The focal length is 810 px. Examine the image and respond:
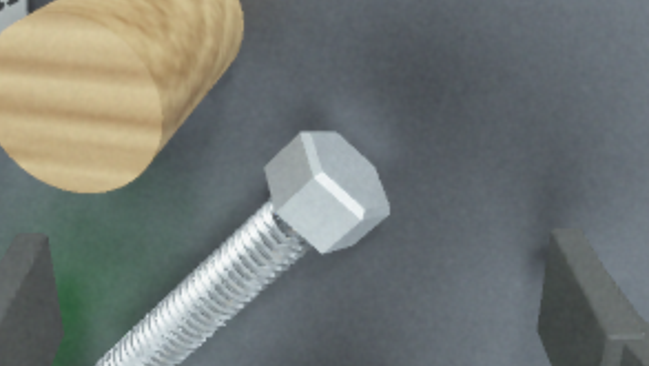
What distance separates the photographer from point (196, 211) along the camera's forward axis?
16.1 centimetres

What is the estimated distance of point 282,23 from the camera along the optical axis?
0.461 feet

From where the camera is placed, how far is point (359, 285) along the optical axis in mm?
163

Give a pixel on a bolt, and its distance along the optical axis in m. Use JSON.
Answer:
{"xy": [308, 205], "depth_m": 0.134}

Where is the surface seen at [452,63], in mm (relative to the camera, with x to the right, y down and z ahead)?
(22, -21, 139)

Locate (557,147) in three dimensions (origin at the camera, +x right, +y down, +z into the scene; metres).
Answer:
(0.041, -0.006, 0.143)

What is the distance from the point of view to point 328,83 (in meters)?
0.14

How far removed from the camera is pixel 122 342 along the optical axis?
0.547 ft

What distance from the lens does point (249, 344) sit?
0.572 ft

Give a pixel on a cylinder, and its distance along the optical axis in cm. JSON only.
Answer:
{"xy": [111, 69], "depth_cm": 10.3}

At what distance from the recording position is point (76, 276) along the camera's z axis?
17.3 cm

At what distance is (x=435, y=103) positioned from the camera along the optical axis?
14.3 cm
